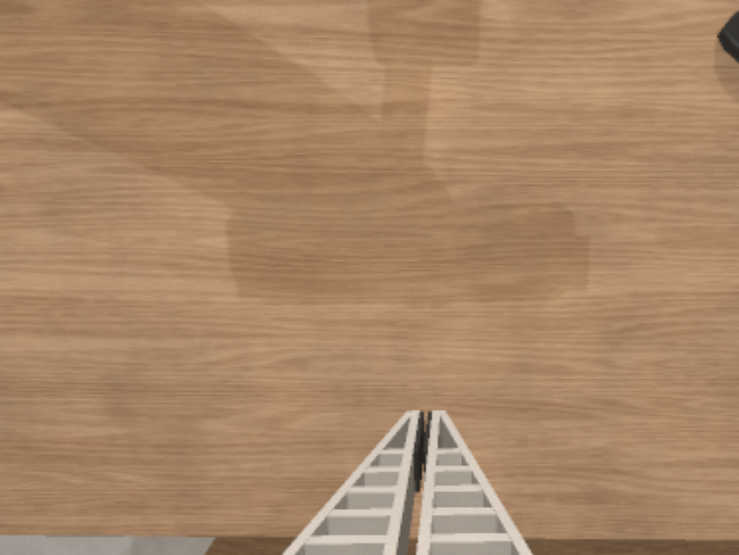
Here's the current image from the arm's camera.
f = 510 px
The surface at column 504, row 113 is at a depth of 22.7 cm.
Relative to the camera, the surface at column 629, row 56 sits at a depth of 21.3 cm.
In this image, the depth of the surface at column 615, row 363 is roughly 24.1 cm.
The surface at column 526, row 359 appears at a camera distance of 24.9 cm.
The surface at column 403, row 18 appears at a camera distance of 22.7 cm.
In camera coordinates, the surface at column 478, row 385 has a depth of 25.6 cm.
